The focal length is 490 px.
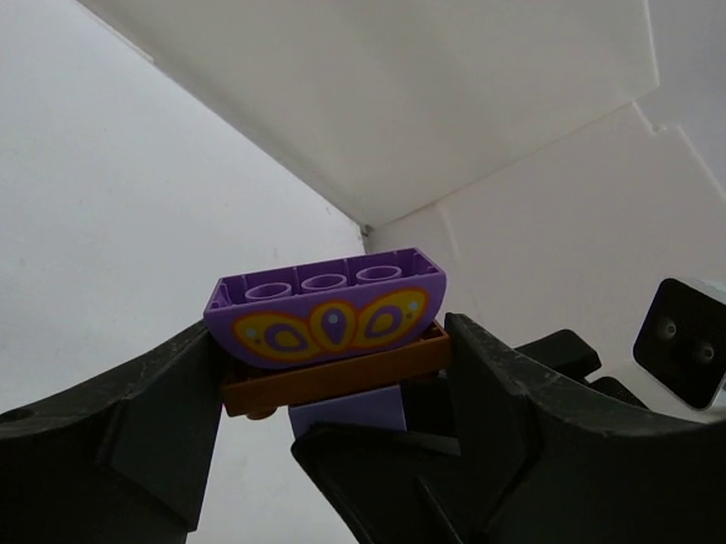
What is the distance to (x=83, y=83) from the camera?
1.511 feet

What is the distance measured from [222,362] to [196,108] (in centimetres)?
56.2

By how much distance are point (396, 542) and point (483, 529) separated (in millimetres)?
46

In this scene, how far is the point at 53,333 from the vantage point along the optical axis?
0.34 m

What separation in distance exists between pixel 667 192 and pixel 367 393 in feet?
2.59

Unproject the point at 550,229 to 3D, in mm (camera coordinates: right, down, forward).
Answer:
(316, -71, 824)

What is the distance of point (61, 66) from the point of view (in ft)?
1.46

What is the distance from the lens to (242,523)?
1.372ft

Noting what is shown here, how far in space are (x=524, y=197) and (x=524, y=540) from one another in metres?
0.85

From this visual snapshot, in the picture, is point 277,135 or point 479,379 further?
point 277,135

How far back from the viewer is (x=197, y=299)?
481 millimetres

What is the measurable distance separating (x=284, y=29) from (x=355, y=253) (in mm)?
389

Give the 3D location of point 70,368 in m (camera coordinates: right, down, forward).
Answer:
(-0.210, 0.069, 0.341)

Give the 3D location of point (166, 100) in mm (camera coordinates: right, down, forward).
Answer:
(-232, -202, 565)

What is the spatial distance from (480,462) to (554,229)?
782mm

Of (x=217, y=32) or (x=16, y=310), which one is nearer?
(x=16, y=310)

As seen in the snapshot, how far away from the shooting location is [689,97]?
0.87 metres

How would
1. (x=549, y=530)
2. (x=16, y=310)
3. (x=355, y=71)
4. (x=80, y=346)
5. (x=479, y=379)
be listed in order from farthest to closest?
(x=355, y=71) > (x=80, y=346) > (x=16, y=310) > (x=479, y=379) > (x=549, y=530)

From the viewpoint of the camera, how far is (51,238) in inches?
14.50

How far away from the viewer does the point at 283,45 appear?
0.61 m

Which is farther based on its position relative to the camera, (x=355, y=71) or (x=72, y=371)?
(x=355, y=71)

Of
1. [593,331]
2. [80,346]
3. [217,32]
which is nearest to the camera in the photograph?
[80,346]

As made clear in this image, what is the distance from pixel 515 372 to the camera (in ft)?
0.31
